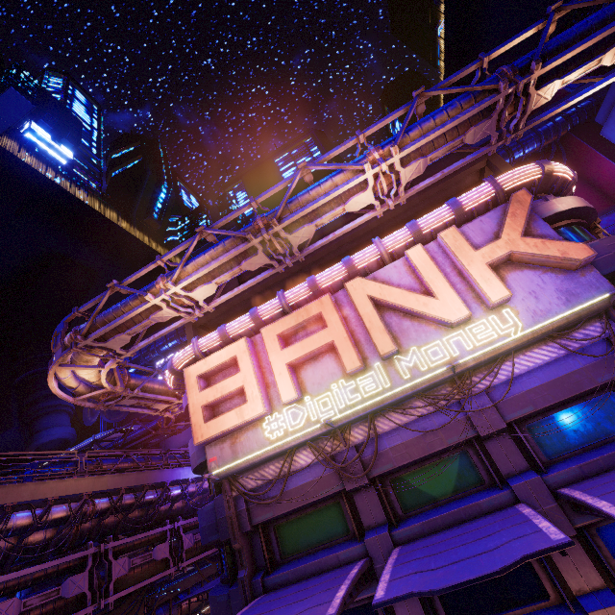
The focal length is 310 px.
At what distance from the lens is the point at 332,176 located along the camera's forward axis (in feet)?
38.3

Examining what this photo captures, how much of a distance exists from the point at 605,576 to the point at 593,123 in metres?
54.7

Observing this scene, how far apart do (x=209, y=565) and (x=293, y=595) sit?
24.1 meters

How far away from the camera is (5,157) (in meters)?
51.5

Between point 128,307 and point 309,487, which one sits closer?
point 309,487

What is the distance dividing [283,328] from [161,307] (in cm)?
608

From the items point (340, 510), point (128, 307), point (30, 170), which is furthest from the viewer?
point (30, 170)

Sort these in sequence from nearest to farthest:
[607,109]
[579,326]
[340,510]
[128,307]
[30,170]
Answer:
[579,326] → [340,510] → [128,307] → [607,109] → [30,170]

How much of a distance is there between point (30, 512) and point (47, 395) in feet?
147

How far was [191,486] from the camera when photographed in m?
21.3

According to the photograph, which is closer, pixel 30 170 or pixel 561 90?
pixel 561 90

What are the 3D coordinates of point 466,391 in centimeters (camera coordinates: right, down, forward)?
(553, 292, 1070)

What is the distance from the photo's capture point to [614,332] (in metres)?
9.80

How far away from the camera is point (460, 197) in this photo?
42.4ft

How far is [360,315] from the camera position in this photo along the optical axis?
11.7m

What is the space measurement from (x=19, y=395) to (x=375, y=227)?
60742 mm

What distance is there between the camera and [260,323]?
14.6 m

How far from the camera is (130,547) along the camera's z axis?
17062mm

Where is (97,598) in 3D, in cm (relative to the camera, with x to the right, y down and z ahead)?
(-977, 1353, 1431)

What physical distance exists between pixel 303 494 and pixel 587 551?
335 inches

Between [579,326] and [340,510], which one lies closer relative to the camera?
[579,326]

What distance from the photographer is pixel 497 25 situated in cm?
5478

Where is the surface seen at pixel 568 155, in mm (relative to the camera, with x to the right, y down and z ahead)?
(37278, -21763, 43938)
